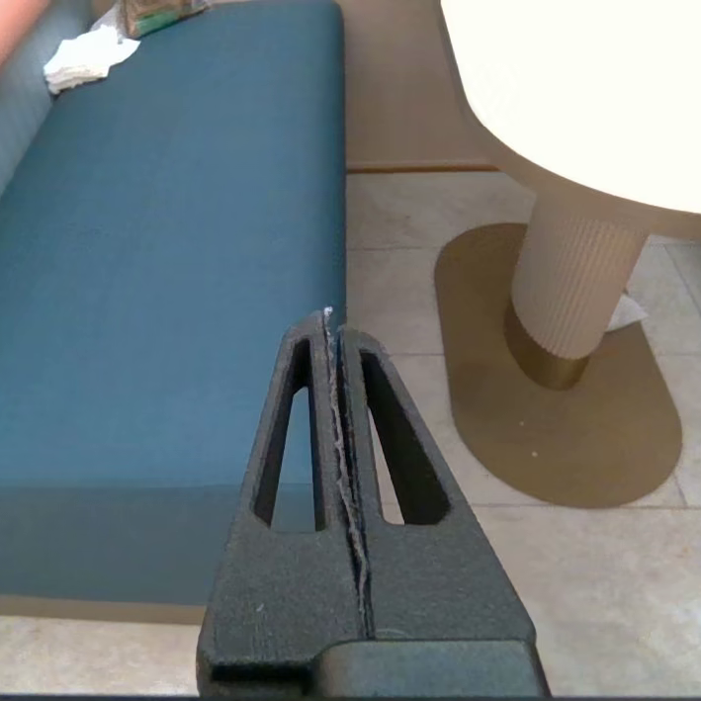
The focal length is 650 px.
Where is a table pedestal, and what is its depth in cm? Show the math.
Pixel: (564, 408)
Endpoints: (531, 224), (582, 507)
Size in pixels = √((582 − 531)² + (507 − 224)²) = 288 px
Real size ≈ 46.0 cm
Distance from the camera = focal length × real size / size in pixels = 650 × 46.0 / 288 = 103.8 cm
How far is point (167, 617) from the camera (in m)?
0.940
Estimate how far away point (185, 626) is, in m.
0.966
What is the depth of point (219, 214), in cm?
83.0
